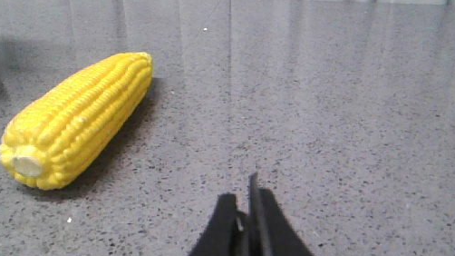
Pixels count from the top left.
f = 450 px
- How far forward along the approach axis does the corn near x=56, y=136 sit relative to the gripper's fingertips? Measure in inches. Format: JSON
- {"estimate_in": 5.0}
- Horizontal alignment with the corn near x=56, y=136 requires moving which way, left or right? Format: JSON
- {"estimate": "left"}
